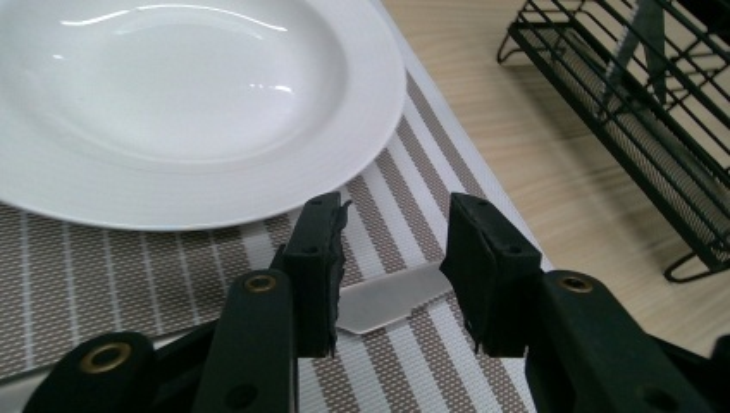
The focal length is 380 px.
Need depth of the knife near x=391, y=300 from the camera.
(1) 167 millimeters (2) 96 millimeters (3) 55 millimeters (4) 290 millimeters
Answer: (1)
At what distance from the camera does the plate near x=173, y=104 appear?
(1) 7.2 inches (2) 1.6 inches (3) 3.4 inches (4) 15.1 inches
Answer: (1)
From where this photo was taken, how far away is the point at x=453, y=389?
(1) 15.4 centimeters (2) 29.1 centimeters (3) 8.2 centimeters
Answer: (1)
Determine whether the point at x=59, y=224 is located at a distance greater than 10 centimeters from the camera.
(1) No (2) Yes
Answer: (2)
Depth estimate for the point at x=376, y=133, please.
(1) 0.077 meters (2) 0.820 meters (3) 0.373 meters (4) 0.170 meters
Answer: (4)
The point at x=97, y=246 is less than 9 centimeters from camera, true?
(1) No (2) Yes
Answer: (1)
